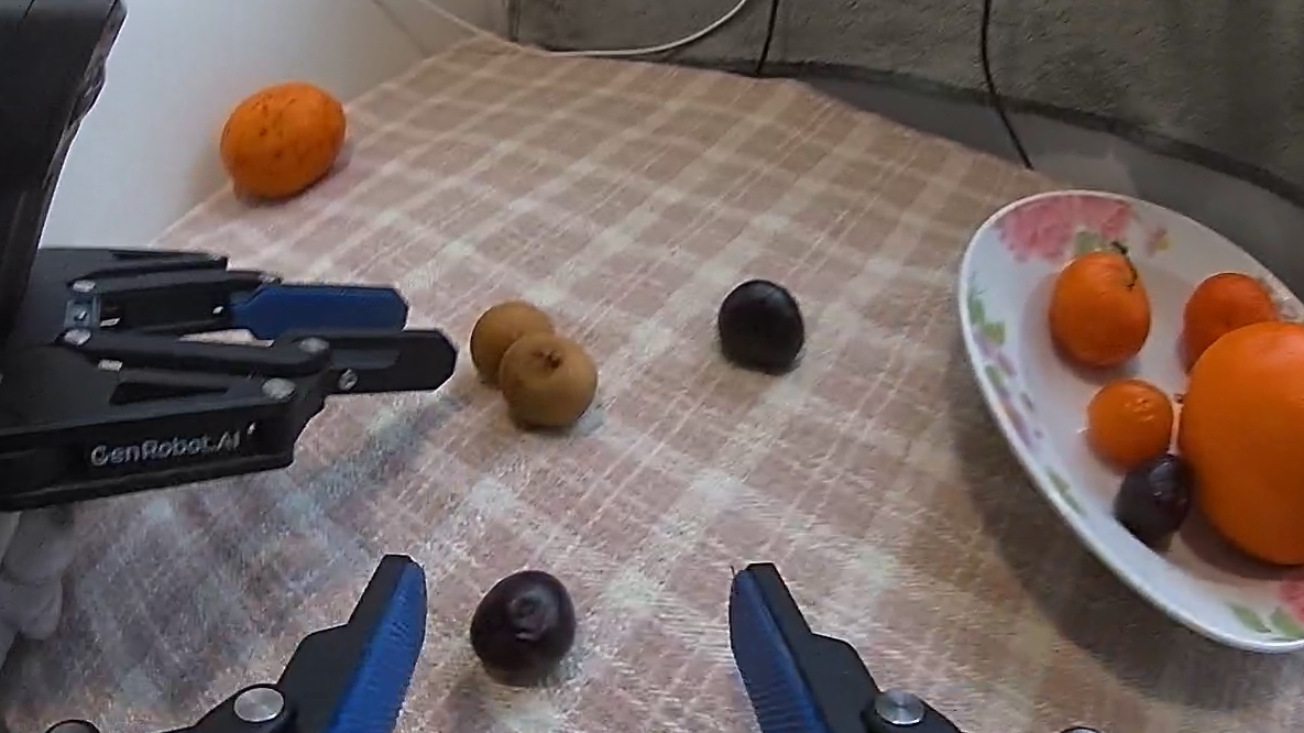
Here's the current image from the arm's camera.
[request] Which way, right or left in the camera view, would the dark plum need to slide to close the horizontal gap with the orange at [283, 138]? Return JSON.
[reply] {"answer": "left"}
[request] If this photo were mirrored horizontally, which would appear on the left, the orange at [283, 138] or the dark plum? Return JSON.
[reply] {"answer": "the dark plum"}
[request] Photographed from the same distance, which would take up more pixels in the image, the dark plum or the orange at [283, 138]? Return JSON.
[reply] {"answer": "the orange"}
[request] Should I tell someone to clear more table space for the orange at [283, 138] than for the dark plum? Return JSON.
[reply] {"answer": "yes"}
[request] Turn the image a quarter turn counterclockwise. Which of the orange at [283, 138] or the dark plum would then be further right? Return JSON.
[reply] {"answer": "the dark plum"}
